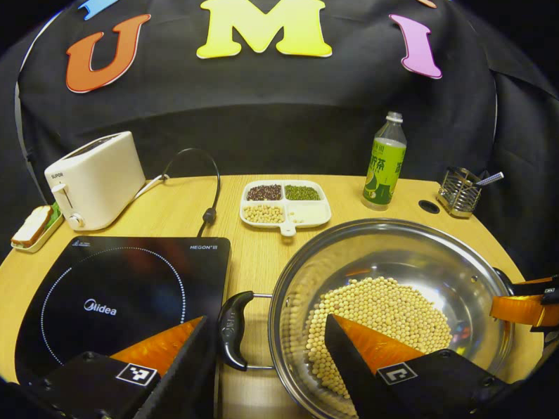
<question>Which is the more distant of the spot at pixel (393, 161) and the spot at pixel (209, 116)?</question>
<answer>the spot at pixel (209, 116)</answer>
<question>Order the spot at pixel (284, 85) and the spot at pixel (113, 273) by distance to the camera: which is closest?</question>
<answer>the spot at pixel (113, 273)</answer>
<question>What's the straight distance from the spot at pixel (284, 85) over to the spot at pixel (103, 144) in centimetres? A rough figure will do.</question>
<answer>42 cm</answer>
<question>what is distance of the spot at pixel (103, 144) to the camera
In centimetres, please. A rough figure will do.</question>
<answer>32 cm</answer>
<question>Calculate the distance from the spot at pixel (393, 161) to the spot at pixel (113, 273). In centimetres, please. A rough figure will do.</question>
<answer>44 cm</answer>
